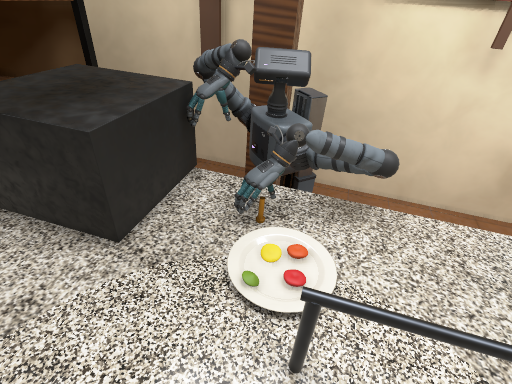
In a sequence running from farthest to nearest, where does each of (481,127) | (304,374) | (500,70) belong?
(481,127), (500,70), (304,374)

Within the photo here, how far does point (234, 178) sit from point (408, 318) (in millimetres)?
735

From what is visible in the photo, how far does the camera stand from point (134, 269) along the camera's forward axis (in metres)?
0.674

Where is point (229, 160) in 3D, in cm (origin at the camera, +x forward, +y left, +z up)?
(301.1, 27.3, 32.5)

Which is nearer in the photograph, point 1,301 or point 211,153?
point 1,301

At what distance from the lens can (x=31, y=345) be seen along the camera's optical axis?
0.521 meters

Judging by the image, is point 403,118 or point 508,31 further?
point 403,118

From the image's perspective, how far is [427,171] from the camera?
248.9cm

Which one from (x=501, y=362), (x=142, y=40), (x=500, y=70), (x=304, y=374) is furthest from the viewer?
(x=142, y=40)

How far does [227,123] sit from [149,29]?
1029mm

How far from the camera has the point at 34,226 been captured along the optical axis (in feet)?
2.516

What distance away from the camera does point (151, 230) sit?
78.4 cm

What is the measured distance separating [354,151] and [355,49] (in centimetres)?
176.9

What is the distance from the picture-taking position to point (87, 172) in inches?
24.89

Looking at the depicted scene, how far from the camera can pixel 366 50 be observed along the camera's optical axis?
2.151m

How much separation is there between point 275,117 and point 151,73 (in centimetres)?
217.2

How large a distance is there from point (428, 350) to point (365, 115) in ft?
6.993

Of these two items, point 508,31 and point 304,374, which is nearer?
point 304,374

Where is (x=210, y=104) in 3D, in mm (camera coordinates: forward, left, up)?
(2741, 427, 821)

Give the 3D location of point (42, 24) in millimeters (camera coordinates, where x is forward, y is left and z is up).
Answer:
(1886, 1378, 1081)

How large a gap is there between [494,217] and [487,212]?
3.09 inches

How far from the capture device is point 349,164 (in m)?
0.842

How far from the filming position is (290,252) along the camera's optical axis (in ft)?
2.373
